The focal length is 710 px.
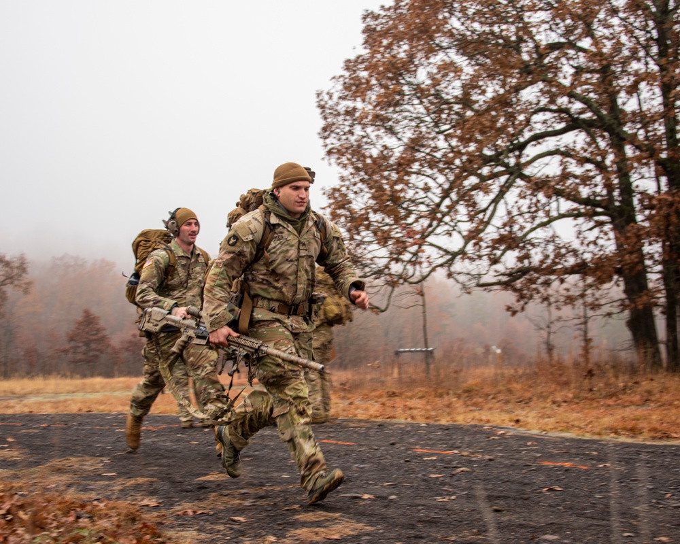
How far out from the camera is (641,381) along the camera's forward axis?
36.7 feet

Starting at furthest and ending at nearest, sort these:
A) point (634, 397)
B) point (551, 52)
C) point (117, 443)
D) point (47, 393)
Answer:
point (47, 393) → point (551, 52) → point (634, 397) → point (117, 443)

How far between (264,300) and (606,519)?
8.17 ft

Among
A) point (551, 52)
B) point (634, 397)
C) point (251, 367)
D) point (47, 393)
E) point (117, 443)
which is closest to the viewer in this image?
point (251, 367)

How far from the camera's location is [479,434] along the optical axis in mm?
7551

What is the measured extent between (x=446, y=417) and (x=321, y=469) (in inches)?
206

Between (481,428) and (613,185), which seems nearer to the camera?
(481,428)

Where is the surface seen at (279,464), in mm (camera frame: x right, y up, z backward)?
(-517, -1655, -6055)

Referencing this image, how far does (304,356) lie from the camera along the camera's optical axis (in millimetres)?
4996

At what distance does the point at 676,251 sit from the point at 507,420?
494 centimetres

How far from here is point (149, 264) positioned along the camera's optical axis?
7.09 m

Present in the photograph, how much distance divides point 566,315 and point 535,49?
540 centimetres

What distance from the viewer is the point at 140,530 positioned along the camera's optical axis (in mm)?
3699

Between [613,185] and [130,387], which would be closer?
[613,185]

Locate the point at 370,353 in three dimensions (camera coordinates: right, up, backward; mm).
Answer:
(1176, -3158, -27406)

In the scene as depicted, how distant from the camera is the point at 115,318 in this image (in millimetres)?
75188

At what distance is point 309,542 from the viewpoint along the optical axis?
362 centimetres

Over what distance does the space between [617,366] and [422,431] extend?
579 centimetres

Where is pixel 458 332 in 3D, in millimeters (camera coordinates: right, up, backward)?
(11444, -5869, -68000)

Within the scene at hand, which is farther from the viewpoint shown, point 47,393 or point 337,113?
point 47,393

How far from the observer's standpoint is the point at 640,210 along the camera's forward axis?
1176 cm

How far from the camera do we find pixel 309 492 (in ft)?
14.4

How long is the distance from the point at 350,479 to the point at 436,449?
4.98 feet
